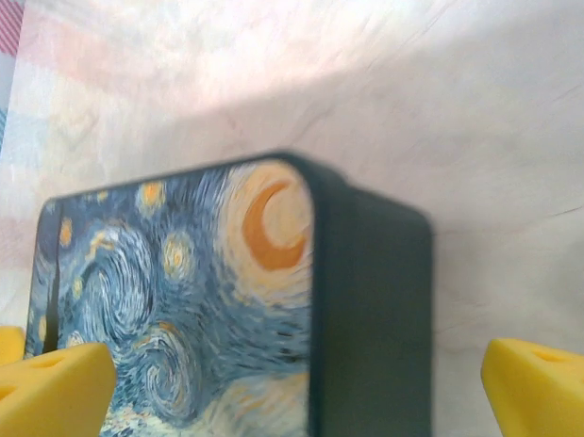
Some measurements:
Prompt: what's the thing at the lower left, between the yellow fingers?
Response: it's a dark box or tin with a swirly starry night painting on its front.

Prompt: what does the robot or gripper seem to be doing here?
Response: reaching to grasp a box

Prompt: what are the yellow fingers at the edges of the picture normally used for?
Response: they're used for gripping and picking things up.

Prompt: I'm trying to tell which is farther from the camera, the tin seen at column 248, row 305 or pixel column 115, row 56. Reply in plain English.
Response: Between the tin seen at column 248, row 305 and pixel column 115, row 56, the one lying at greater depth is pixel column 115, row 56.

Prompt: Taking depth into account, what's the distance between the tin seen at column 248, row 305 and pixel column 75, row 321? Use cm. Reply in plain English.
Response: A string stretched from the tin seen at column 248, row 305 to pixel column 75, row 321 would measure 9.8 cm.

